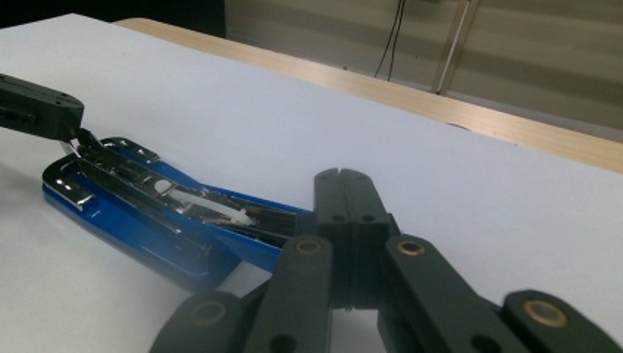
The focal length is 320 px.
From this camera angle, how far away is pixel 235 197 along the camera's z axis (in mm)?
155

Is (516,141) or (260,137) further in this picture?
(516,141)

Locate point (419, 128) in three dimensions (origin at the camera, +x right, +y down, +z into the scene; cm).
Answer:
(9.3, -4.1, 27.4)

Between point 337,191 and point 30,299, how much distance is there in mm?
152

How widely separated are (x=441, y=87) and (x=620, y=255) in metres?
1.280

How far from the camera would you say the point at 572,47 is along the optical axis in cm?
109.3

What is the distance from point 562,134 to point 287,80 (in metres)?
0.287

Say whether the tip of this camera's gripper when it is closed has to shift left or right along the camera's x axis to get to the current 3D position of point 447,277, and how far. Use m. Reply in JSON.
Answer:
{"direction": "right", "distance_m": 0.016}

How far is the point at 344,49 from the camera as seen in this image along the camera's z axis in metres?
1.383

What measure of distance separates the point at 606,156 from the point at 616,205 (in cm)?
11.4

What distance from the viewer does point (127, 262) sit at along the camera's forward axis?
161mm

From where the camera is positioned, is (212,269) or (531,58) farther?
(531,58)

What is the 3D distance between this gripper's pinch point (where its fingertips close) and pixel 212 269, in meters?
0.076

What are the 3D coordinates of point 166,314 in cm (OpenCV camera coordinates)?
(-6.5, 6.2, 14.2)

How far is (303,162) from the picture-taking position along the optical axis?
0.754ft

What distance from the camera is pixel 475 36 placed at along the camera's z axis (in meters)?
1.182

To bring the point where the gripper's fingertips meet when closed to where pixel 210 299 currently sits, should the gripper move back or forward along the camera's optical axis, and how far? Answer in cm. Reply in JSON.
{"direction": "back", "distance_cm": 5.6}

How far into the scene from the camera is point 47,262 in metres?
0.158

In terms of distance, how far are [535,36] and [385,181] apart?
1264mm

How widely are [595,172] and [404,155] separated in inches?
5.68

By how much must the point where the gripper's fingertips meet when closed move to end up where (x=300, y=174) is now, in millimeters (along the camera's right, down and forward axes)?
(-16, -8, 108)

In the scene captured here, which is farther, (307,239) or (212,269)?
(212,269)

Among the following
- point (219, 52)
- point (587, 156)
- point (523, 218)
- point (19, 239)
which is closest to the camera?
point (19, 239)

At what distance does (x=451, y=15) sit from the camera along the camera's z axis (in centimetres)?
117.3

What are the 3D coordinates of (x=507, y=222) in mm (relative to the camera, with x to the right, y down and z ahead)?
(121, 29, 195)

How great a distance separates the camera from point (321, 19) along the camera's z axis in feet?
4.426

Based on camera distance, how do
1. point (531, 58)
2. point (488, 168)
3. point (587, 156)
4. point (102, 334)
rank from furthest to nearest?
point (531, 58)
point (587, 156)
point (488, 168)
point (102, 334)
